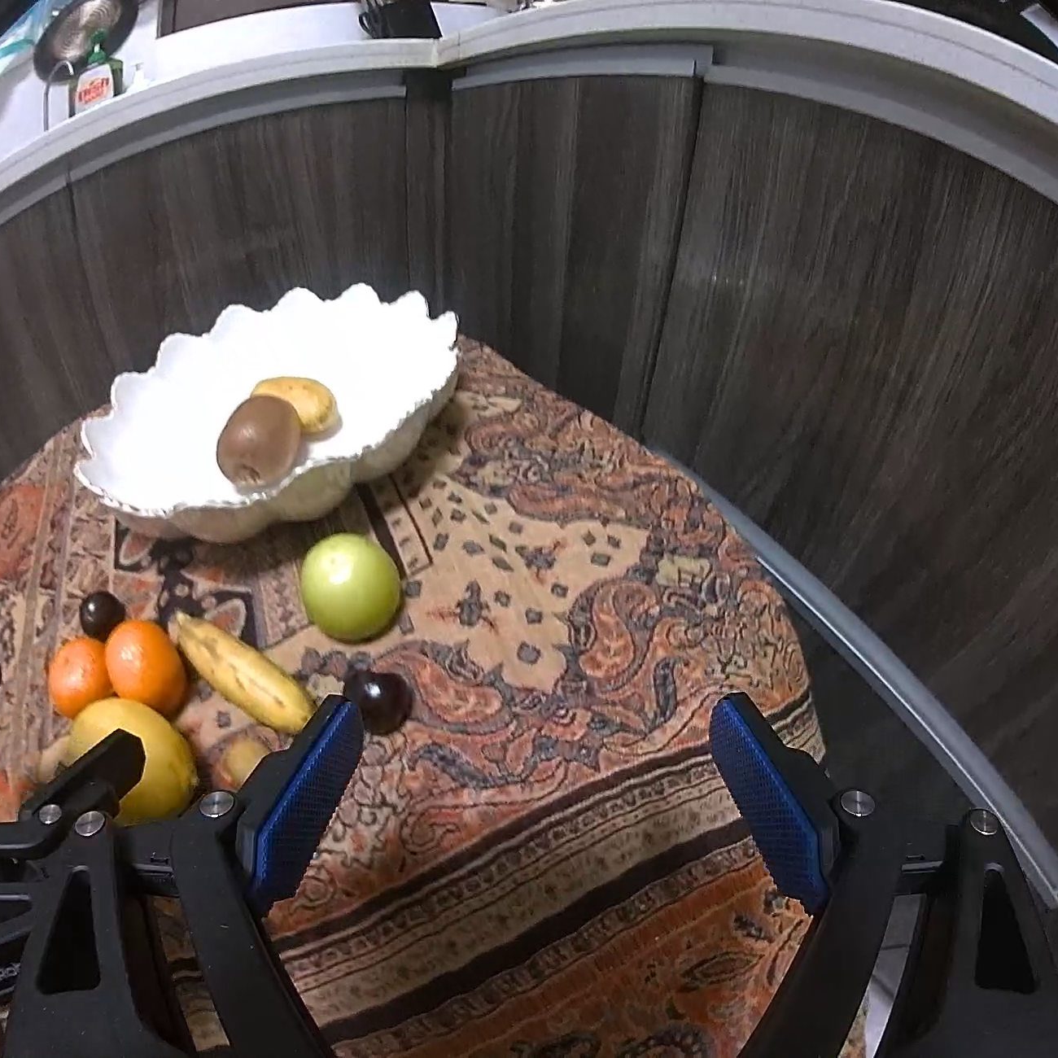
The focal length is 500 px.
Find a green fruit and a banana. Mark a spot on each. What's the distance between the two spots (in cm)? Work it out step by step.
Green fruit: pixel (349, 574), depth ≈ 20.8 cm
Banana: pixel (241, 674), depth ≈ 18.2 cm
Difference in the image plane ≈ 6.0 cm
Depth difference = 20.8 - 18.2 = 2.6 cm
Straight-line distance = sqrt(difference in the image plane^2 + depth difference^2) = sqrt(6.0^2 + 2.6^2) = 6.5 cm
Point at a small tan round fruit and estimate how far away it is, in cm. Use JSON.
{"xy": [259, 442], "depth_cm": 25.7}
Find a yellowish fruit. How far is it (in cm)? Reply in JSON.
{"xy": [168, 780], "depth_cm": 14.0}
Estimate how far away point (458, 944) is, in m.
0.14
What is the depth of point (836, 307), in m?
0.23
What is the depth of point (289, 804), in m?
0.07
